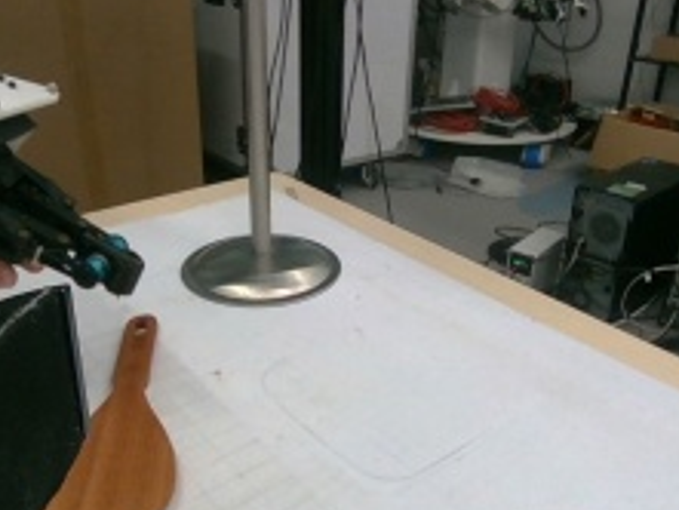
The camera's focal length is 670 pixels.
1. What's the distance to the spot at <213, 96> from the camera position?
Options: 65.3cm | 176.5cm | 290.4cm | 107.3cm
290.4cm
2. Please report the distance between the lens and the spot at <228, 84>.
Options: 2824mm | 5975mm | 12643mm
2824mm
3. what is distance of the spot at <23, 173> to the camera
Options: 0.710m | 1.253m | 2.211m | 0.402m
0.402m
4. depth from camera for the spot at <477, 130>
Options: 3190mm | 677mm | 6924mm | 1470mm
3190mm
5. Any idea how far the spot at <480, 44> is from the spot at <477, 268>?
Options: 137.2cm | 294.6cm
294.6cm
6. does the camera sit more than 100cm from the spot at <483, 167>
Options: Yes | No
Yes
